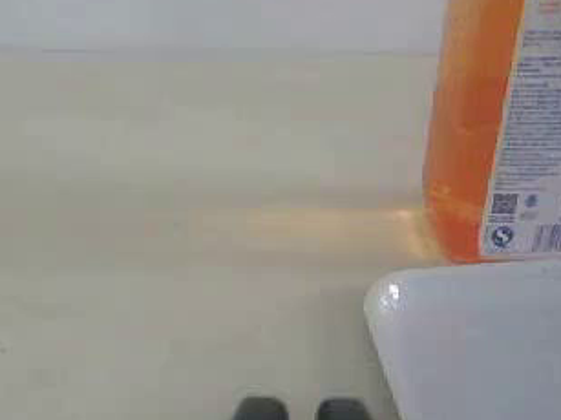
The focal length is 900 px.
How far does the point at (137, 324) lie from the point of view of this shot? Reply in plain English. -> The camera is 40.6 cm from the point at (137, 324).
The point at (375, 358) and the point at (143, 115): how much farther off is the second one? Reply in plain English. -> Around 18.9 cm deeper.
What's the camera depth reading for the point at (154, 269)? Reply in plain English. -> It's roughly 44.1 cm from the lens.
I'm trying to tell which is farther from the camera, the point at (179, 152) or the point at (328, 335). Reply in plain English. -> It would be the point at (179, 152).
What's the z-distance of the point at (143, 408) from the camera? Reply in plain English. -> Its depth is about 36.3 cm.
